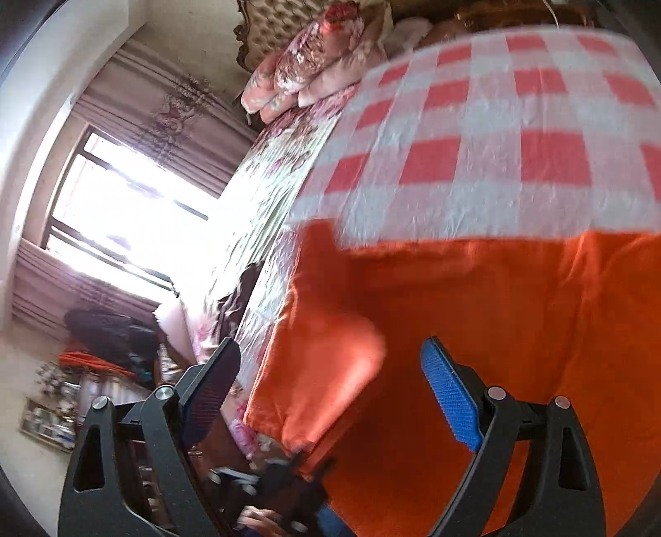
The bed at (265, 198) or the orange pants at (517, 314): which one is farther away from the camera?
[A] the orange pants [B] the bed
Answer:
[B]
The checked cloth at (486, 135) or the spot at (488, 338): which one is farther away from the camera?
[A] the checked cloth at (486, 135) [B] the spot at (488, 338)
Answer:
[A]
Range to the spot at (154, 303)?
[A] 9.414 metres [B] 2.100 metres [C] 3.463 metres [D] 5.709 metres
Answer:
[B]
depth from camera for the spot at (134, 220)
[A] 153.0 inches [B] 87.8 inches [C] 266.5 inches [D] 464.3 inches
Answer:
[B]
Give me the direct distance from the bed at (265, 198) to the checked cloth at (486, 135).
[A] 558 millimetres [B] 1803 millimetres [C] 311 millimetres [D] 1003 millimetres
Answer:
[D]
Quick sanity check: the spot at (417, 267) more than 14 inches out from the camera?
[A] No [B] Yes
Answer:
[A]
